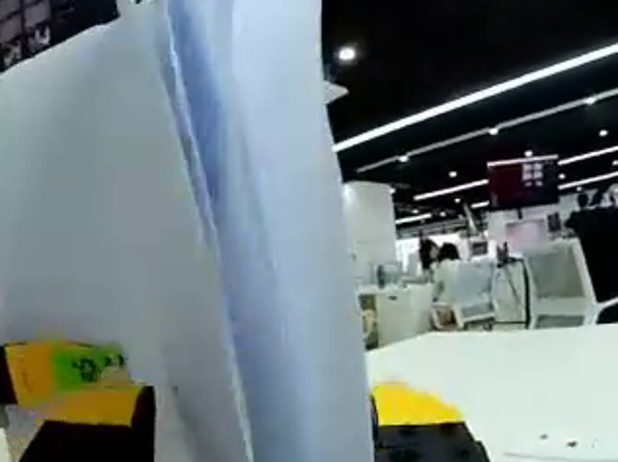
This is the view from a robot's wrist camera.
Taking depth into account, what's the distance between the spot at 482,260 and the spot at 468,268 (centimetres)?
About 17.9 centimetres.
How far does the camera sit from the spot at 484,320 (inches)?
About 136.9 inches.
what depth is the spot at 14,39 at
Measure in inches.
About 24.7 inches.
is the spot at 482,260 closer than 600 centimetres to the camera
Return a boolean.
True
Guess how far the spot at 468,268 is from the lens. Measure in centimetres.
About 350.4 centimetres.
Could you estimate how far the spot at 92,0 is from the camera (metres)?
About 0.596 metres.
